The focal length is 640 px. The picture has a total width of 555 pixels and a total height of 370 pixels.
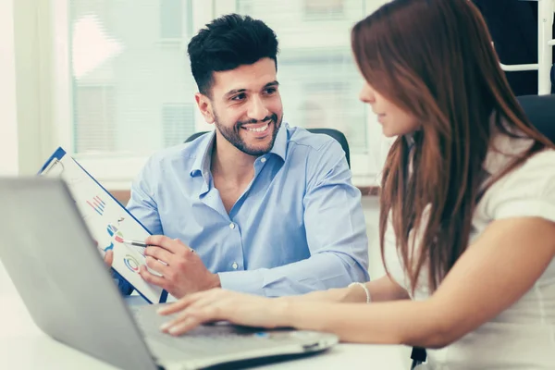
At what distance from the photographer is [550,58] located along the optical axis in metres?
1.81

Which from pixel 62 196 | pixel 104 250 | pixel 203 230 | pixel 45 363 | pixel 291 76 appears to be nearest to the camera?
pixel 62 196

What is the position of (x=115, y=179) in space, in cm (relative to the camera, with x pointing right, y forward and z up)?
(-71, 279, 2)

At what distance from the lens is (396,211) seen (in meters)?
1.03

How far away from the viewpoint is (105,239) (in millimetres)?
1230

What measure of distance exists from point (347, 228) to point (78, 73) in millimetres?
1815

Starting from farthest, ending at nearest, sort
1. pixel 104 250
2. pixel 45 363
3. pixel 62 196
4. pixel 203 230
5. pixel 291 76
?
1. pixel 291 76
2. pixel 203 230
3. pixel 104 250
4. pixel 45 363
5. pixel 62 196

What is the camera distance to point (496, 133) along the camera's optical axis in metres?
0.89

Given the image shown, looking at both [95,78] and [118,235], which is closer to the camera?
[118,235]

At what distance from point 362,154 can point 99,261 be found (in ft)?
7.16

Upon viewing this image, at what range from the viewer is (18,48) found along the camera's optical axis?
262cm

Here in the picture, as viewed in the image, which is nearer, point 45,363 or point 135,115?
point 45,363

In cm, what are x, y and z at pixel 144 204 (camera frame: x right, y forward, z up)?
(-36, 172, -5)

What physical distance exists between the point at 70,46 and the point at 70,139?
41 centimetres

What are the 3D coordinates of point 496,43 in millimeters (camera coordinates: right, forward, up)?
(620, 1801, 402)

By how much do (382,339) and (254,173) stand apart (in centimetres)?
100

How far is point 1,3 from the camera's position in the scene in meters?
2.59

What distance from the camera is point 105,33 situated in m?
2.80

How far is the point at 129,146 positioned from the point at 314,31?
37.5 inches

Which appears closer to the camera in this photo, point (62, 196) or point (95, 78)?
point (62, 196)

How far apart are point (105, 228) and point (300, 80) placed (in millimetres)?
1596

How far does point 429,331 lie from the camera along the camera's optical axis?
0.75 m

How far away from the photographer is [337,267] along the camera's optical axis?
1385 millimetres
